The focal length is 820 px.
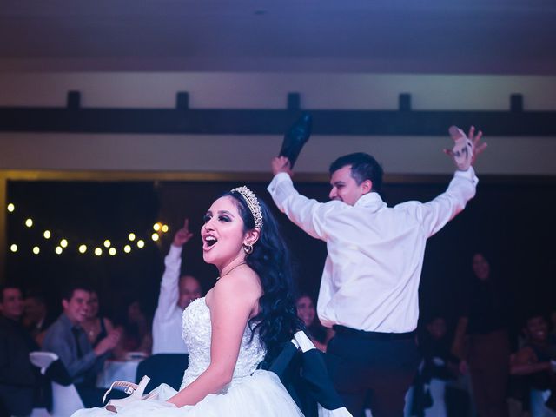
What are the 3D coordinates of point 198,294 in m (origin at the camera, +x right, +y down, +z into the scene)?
(-0.57, 0.62, 5.94)

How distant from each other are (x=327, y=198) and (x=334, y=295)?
4.06 m

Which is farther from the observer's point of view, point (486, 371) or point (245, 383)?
point (486, 371)

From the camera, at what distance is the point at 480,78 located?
6.98 m

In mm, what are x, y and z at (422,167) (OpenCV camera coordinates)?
(1203, -343, 6836)

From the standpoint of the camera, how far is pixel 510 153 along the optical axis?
22.5ft

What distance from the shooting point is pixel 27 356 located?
5.18 m

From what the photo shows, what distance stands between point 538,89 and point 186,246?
136 inches

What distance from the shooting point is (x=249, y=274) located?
104 inches

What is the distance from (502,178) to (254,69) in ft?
7.82

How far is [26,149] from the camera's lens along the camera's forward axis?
6.93 m

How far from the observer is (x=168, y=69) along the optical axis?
6453mm

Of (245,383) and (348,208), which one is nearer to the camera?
(245,383)

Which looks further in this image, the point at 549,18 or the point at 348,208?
the point at 549,18

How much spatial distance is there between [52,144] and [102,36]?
1.60 meters

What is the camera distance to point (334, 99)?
22.7 feet

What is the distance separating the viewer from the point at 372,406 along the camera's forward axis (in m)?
3.54

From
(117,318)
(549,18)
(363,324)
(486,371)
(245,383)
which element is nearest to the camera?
(245,383)

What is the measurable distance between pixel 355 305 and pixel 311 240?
14.4ft

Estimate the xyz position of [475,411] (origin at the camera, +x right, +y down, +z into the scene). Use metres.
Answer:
(1.58, 1.62, 6.56)

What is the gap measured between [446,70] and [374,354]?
3430 millimetres

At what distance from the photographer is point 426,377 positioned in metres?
6.09

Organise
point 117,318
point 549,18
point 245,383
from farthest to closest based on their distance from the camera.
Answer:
1. point 117,318
2. point 549,18
3. point 245,383
